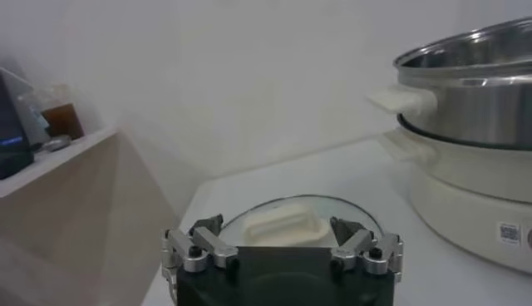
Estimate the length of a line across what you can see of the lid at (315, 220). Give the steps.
True size ≈ 24.9 cm
Opposite edges: (230, 220), (376, 220)
Size in pixels = 376 − 230 = 146 px
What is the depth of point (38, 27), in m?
0.608
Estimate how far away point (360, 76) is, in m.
0.625
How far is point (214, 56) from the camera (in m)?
0.619
